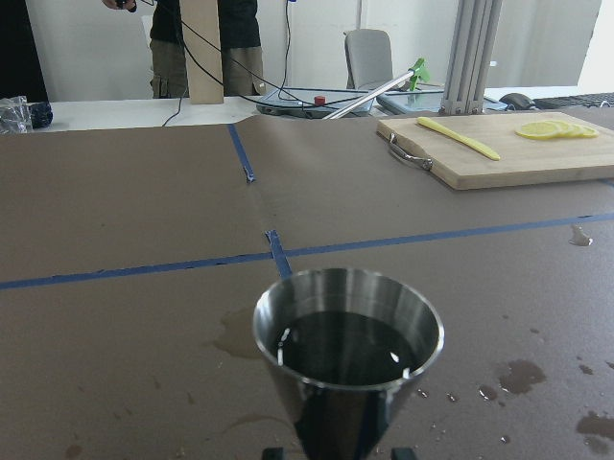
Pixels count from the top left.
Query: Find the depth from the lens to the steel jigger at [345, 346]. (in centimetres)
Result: 13.7 centimetres
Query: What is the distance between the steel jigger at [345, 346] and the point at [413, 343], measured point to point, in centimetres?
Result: 2.1 centimetres
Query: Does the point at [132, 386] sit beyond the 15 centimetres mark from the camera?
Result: yes
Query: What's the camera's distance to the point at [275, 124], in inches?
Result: 27.5 inches
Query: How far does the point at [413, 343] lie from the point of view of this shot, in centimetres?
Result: 12.7 centimetres
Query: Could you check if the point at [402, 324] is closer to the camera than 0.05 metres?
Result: no
